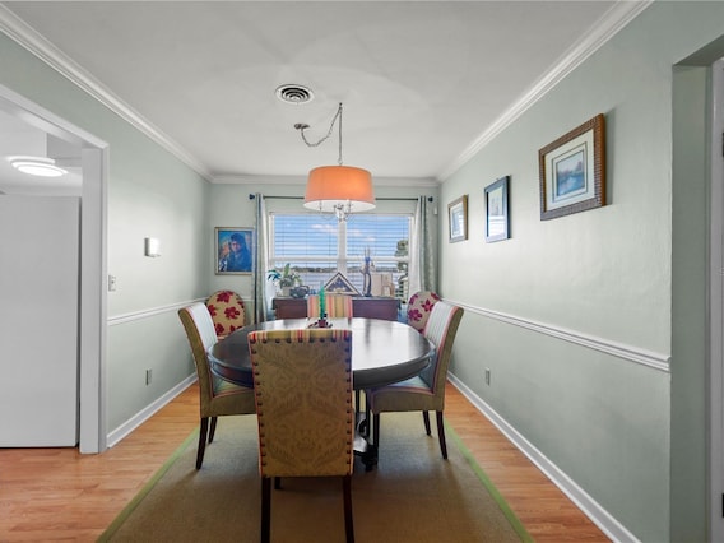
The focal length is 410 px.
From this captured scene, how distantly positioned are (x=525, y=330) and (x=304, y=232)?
10.8 feet

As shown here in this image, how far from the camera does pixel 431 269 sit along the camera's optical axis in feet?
17.1

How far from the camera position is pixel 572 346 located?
227 cm

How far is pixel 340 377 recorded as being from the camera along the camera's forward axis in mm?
1702

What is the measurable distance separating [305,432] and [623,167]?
1861mm

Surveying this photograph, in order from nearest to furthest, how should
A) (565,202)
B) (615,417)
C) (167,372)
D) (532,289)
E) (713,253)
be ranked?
(713,253) → (615,417) → (565,202) → (532,289) → (167,372)

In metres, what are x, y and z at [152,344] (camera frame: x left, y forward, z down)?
(1.84, 3.54, 0.64)

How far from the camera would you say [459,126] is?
134 inches

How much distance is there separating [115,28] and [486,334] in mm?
3331

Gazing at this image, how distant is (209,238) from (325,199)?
3.06 meters

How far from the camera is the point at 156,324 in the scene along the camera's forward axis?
142 inches

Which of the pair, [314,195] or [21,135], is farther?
[21,135]

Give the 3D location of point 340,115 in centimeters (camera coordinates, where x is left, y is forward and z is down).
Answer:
(16, 309, -119)

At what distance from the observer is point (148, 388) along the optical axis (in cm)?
346

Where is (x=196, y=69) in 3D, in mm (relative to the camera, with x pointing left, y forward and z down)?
(975, 2390, -1193)

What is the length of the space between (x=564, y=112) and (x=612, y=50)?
44 cm

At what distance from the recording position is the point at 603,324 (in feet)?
6.58

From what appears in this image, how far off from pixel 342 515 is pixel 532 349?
1590 millimetres

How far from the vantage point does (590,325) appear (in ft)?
6.92

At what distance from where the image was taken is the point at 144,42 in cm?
211

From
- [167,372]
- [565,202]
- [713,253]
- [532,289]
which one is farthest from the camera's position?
[167,372]

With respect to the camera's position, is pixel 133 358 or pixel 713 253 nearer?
pixel 713 253
